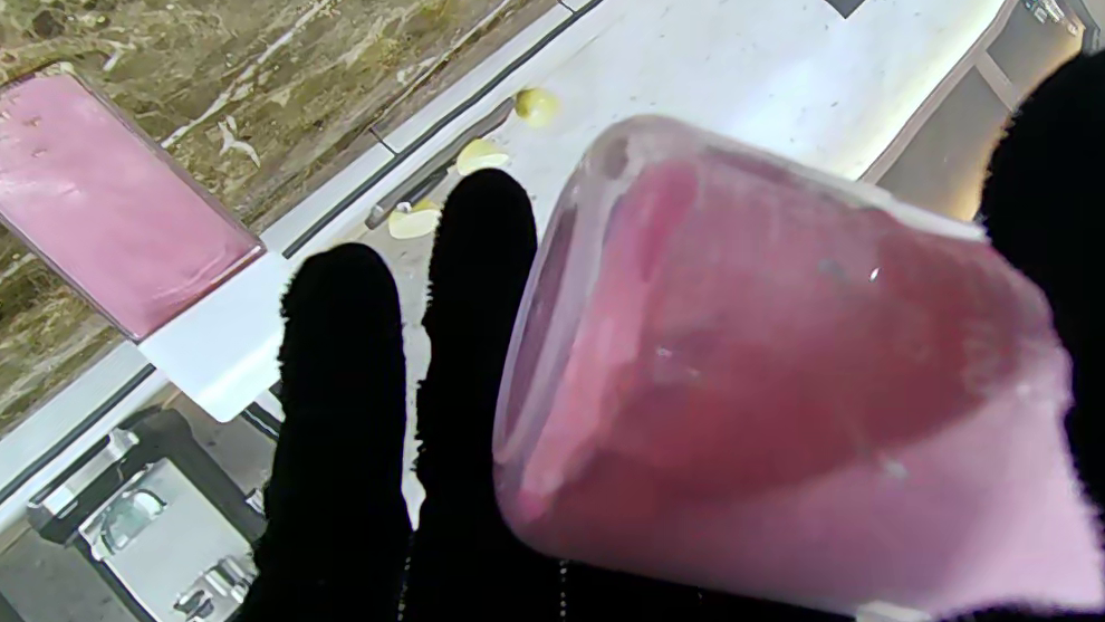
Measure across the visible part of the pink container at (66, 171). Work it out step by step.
Real size ≈ 5.6 cm
Opposite edges: (39, 255), (148, 138)
Size in pixels = √((148 - 39)² + (255 - 138)²) = 160 px
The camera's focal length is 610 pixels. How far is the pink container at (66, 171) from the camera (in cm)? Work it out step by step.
Depth = focal length × real size / size in pixels = 610 × 5.6 / 160 = 21.4 cm
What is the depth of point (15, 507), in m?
0.42
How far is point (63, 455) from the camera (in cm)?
43.8
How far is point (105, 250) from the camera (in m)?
0.22
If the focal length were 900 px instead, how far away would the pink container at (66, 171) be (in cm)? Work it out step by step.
Depth = focal length × real size / size in pixels = 900 × 5.6 / 160 = 31.5 cm
